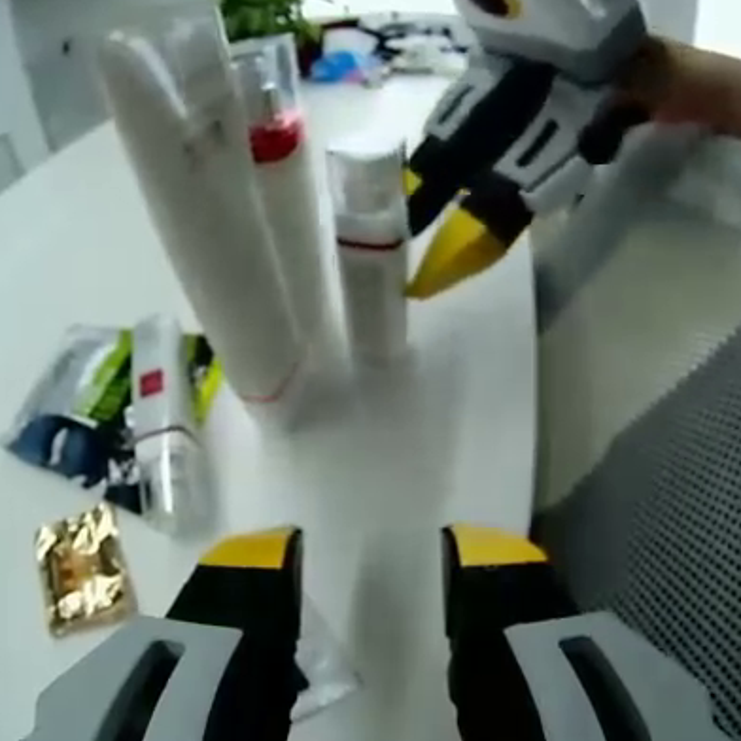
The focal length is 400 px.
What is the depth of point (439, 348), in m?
0.23
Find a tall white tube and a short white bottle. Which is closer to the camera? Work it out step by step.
Tall white tube: pixel (210, 214), depth ≈ 10.3 cm
Short white bottle: pixel (373, 252), depth ≈ 15.8 cm
Depths: 10.3 < 15.8
Answer: tall white tube
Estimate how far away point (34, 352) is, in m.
0.25
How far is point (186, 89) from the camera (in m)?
0.08
